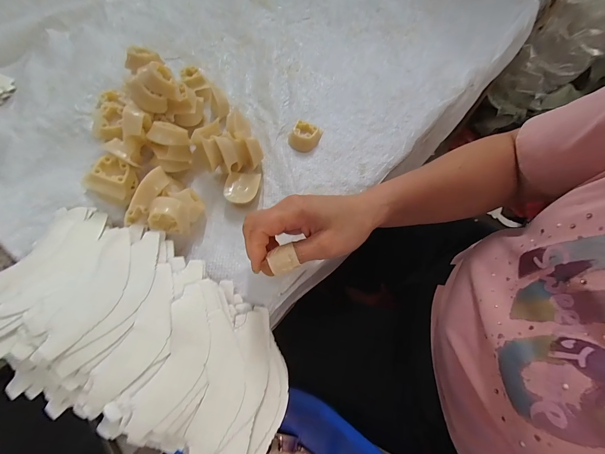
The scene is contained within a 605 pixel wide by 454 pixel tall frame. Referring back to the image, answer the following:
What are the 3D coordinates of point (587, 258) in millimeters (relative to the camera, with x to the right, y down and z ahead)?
(192, 21, 187)

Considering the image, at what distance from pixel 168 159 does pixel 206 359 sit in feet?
0.71

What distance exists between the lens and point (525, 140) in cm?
26.7

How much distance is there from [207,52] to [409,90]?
0.33 m

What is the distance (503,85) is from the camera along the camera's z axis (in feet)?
3.31

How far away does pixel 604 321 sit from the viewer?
0.17 m

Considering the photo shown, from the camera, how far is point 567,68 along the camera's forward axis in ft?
3.14

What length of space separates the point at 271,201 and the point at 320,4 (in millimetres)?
435

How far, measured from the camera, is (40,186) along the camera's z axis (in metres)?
0.33

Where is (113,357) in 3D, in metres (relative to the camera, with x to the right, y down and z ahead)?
(-0.154, 0.106, 0.227)

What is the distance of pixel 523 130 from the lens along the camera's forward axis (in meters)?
0.27

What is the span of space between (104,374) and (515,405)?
0.31m

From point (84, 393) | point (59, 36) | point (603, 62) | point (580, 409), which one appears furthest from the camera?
point (603, 62)

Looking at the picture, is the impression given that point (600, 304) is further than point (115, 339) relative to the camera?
No

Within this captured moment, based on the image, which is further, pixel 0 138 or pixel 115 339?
pixel 0 138

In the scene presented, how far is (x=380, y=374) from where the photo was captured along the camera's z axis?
1.093ft

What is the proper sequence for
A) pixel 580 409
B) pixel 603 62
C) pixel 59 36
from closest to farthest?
pixel 580 409 → pixel 59 36 → pixel 603 62

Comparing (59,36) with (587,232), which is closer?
(587,232)

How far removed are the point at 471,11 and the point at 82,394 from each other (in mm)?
799

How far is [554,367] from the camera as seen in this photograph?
18.0 centimetres

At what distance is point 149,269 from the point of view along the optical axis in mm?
258

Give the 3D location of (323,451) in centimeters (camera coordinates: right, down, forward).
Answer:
(3.2, 33.4, 41.3)

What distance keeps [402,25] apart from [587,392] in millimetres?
571
